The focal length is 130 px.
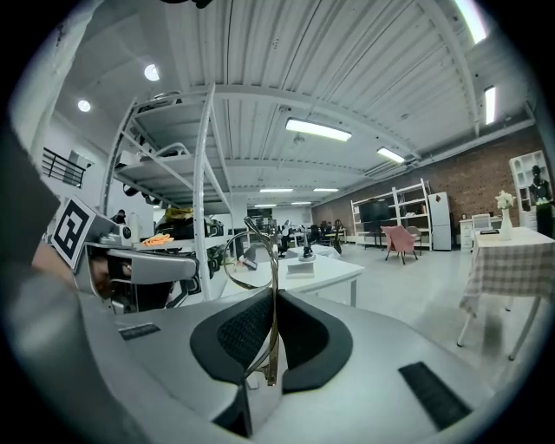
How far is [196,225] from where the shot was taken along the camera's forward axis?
49.3 centimetres

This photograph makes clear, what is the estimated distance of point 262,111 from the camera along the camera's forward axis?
1714 mm

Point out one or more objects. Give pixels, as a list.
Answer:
- thin metal-framed glasses [270, 372]

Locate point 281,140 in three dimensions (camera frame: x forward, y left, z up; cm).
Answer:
(250.5, -6.8, 171.3)

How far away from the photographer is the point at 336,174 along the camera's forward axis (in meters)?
4.371

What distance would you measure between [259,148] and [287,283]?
2.918 meters

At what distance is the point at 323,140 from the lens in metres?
2.577

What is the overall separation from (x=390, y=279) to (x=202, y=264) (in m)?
2.699

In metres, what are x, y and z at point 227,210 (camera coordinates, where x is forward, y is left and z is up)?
(1.959, 0.787, 0.169)

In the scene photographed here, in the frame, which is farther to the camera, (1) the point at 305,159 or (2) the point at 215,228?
(1) the point at 305,159

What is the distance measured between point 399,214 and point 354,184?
2.270 m

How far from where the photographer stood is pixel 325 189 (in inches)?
198.18

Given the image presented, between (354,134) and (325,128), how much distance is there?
1.119 meters

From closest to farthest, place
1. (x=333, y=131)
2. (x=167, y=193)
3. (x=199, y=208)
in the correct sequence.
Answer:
1. (x=199, y=208)
2. (x=167, y=193)
3. (x=333, y=131)

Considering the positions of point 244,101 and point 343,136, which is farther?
point 343,136

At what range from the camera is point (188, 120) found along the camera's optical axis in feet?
2.256

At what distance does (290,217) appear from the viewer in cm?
545.7

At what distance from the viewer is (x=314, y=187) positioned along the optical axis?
5154 millimetres
